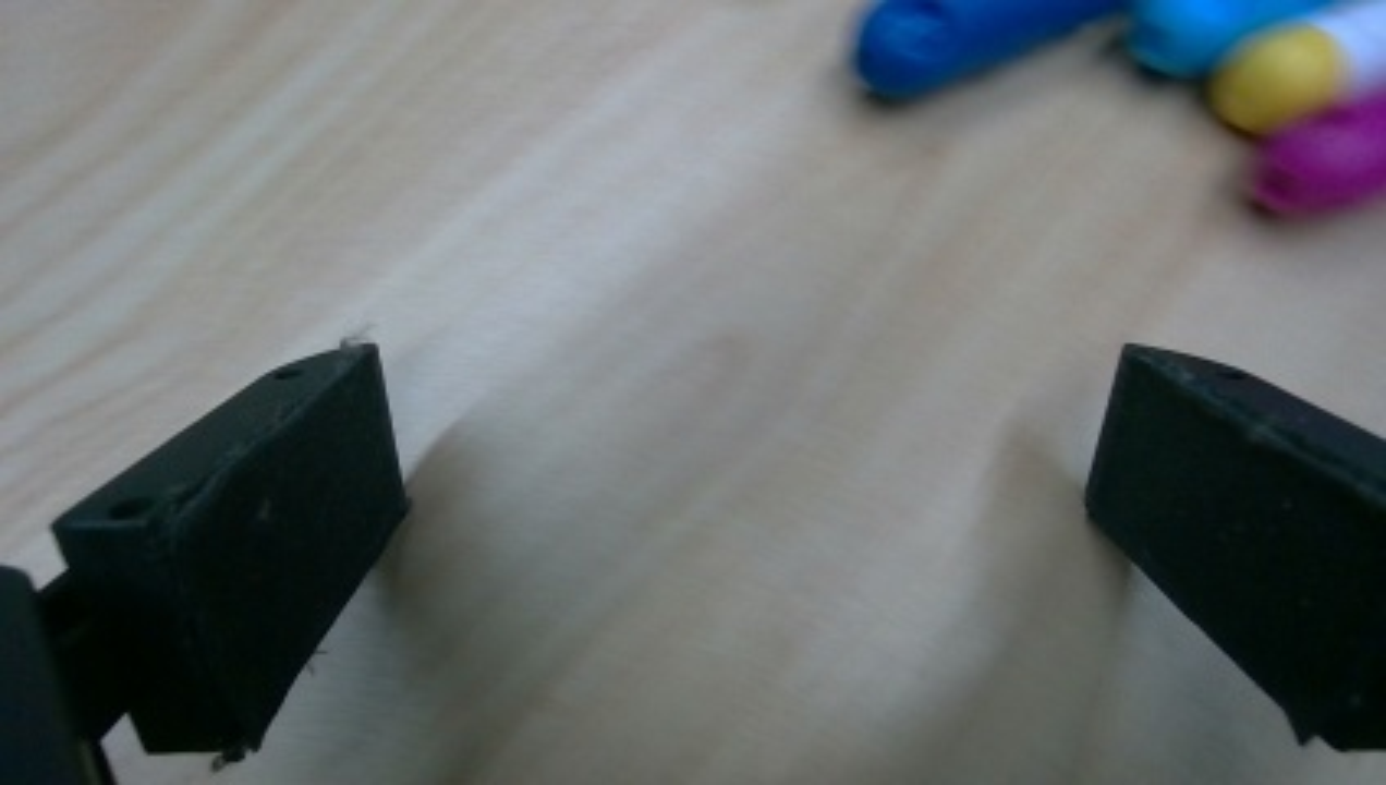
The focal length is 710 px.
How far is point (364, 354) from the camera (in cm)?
7.5
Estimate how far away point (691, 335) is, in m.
0.104
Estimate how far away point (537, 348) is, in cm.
10.3
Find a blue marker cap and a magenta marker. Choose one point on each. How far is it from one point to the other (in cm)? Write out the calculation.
Blue marker cap: at (929, 40), depth ≈ 10.9 cm
Magenta marker: at (1322, 168), depth ≈ 10.8 cm
Gap in the image plane ≈ 6.3 cm
Depth gap = 10.9 - 10.8 = 0.1 cm
Distance = √(gap in the image plane² + depth gap²) = √(6.3² + 0.1²) = 6.3 cm
